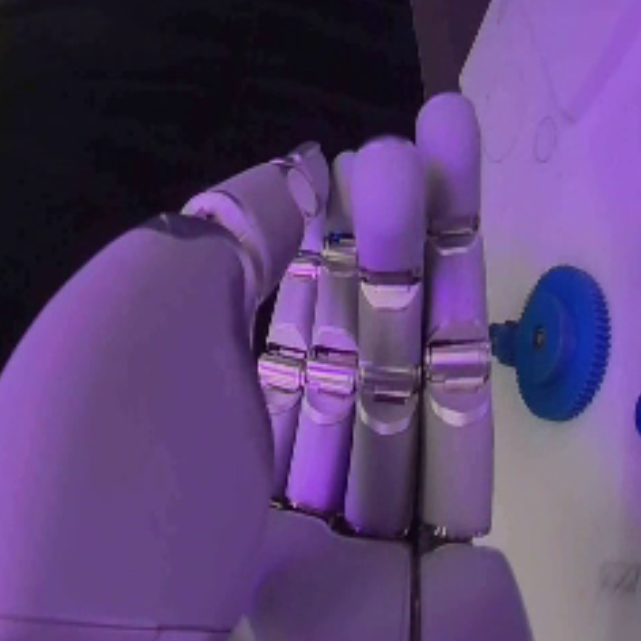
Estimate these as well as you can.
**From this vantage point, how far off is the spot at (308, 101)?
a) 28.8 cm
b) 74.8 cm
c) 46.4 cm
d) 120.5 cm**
b) 74.8 cm

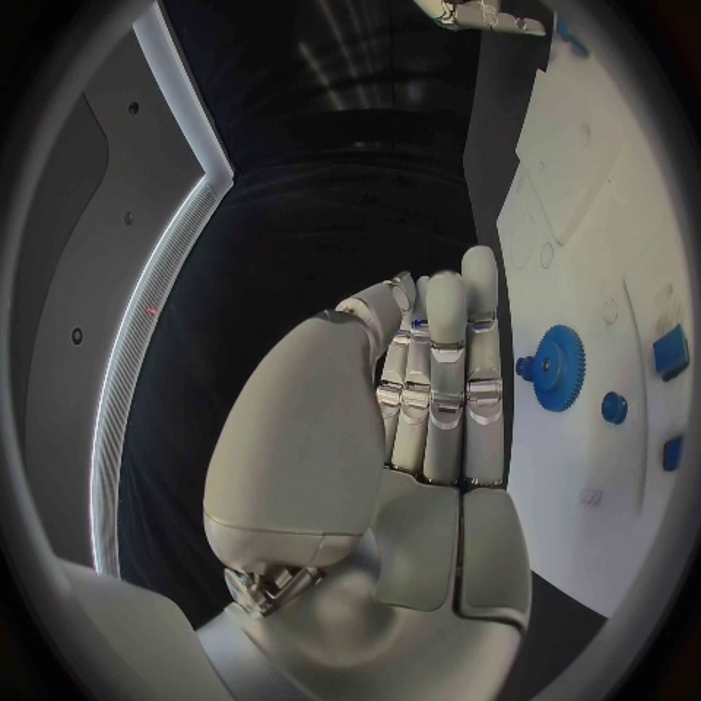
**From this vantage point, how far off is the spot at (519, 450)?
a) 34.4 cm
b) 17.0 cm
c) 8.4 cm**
b) 17.0 cm

